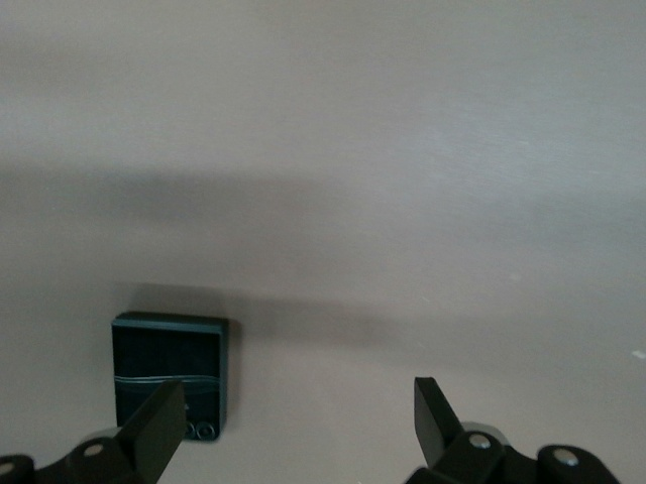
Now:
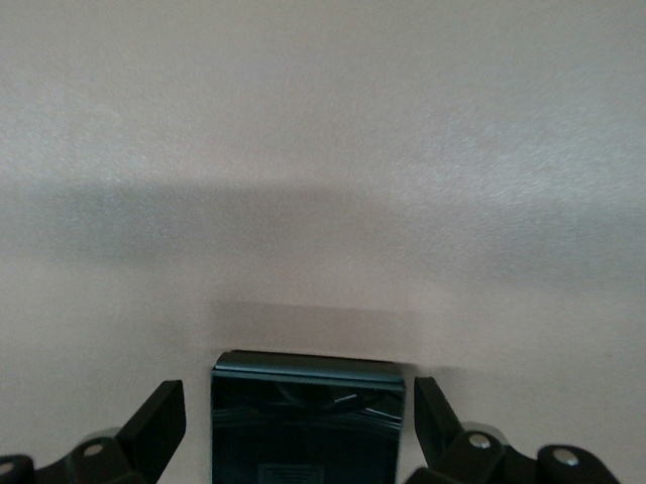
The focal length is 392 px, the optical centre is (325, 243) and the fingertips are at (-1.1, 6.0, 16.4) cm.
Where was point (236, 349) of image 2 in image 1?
[133, 310]
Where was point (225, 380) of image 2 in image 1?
[124, 330]
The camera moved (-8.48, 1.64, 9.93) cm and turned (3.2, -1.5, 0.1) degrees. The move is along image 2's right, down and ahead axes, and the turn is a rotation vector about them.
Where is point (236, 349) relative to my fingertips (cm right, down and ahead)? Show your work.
In image 1: (133, 310)
Lens distortion: small
Corrected for the turn = (133, 310) rotated by (-3.2, 1.5, -0.1) degrees = (144, 332)
Parallax in x = 144 - 236 = -92 px
Pixels from centre = 144 - 325 = -181 px
Depth = (focal length * move right - pixels from centre * move ahead) / parallax = (392 * (-8.48) - (-181) * 9.93) / (-92) = (-3324.16 - (-1797.33)) / (-92) = -1526.83 / (-92) = 16.6 cm
Right of the camera = (x - centre x) * depth / focal length = (236 - 325) * 16.6 / 392 = -3.8 cm
Down from the camera = (y - centre y) * depth / focal length = (349 - 243) * 16.6 / 392 = 4.5 cm
Offset = (right, down, depth) - fingertips = (-3.8, 4.5, 16.6) - (-1.1, 6.0, 16.4) = (-2.7, -1.5, 0.2) cm
Is that point where the fingertips would close? maybe
